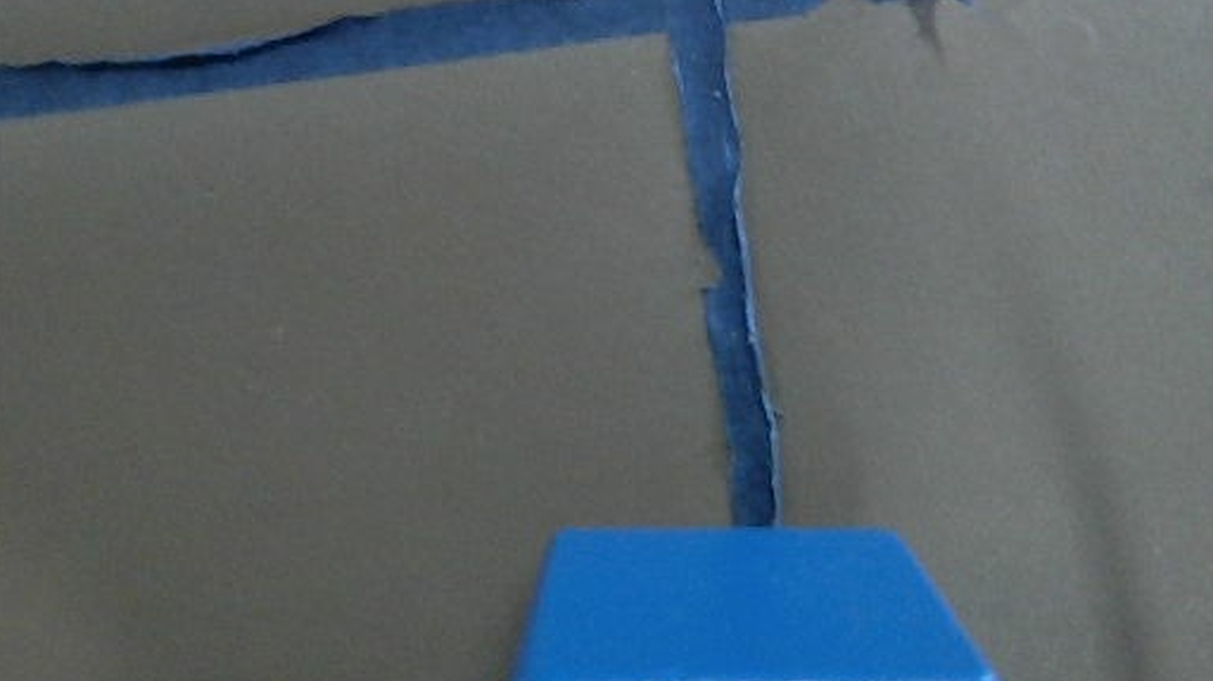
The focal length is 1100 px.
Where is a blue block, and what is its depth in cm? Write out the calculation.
Location: (691, 658)
Edges: (521, 658), (981, 658)
Size in pixels = 981 - 521 = 460 px
Physical size ≈ 5.3 cm
Distance from the camera = focal length · physical size / size in pixels = 1100 · 5.3 / 460 = 12.7 cm
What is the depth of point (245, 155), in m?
0.18
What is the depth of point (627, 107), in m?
0.18
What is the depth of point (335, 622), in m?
0.18
